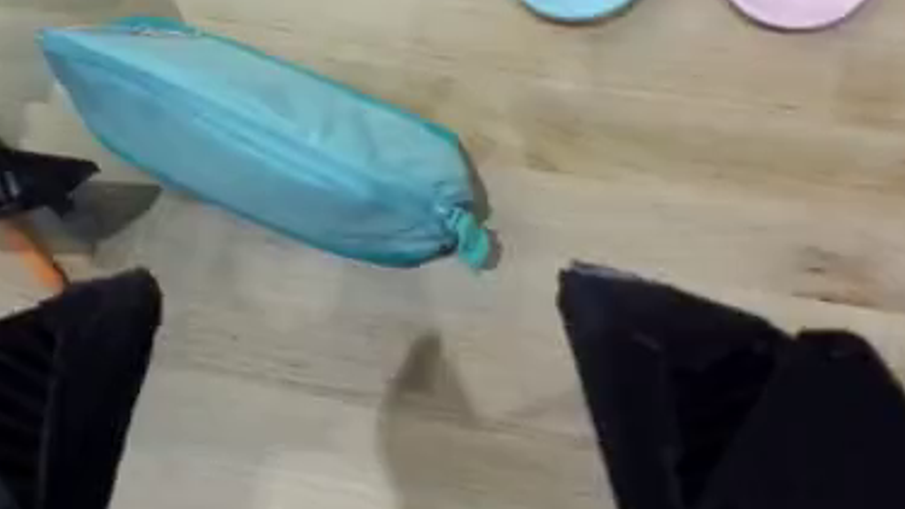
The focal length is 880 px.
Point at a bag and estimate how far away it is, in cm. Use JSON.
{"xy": [237, 126], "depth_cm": 39.8}
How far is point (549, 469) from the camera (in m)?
0.434
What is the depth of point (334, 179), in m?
0.387
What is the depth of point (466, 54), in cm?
48.4
